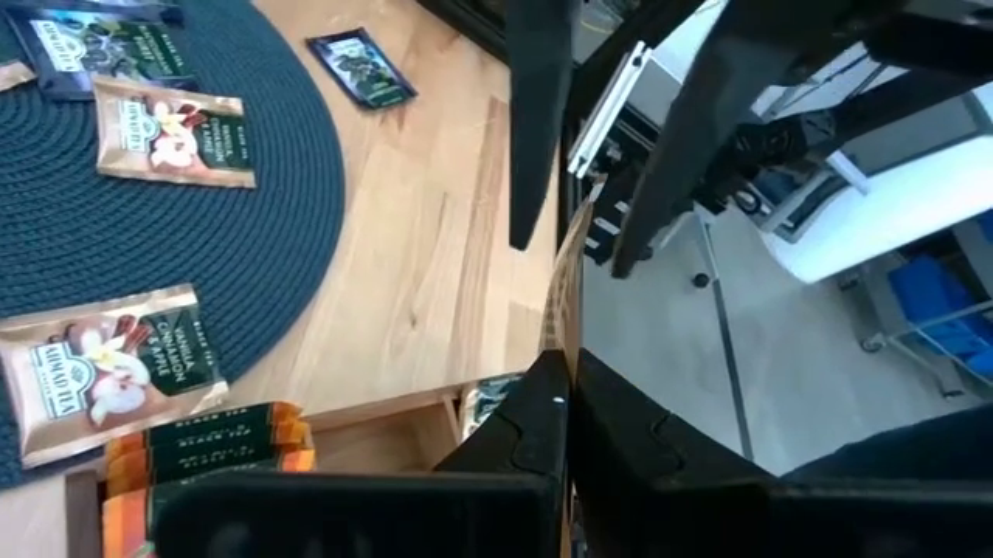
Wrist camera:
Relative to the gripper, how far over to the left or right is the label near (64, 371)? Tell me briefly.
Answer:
8.0 in left, more or less.
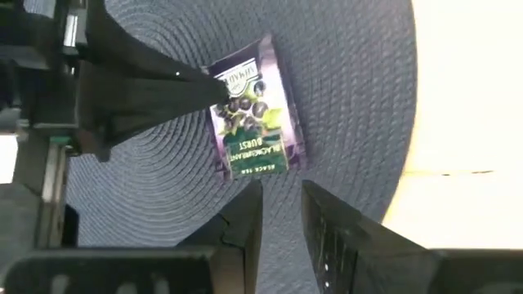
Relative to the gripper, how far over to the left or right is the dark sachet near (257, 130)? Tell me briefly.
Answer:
0.5 in left, more or less.
